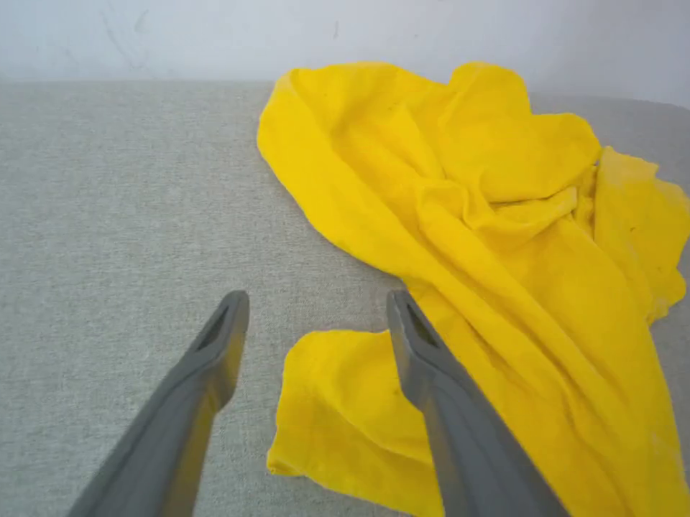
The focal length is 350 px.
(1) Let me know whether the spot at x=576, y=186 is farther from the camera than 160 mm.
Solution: yes
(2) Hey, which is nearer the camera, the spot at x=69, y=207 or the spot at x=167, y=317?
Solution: the spot at x=167, y=317
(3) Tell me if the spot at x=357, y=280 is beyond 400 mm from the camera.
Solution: no
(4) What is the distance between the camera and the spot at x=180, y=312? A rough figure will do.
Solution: 189 mm
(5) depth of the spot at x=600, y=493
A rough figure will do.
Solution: 167 mm
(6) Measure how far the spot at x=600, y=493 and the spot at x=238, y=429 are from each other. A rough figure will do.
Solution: 173 mm
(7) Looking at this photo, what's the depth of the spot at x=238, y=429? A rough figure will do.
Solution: 168 mm
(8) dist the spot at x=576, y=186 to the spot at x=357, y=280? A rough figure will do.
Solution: 184 mm
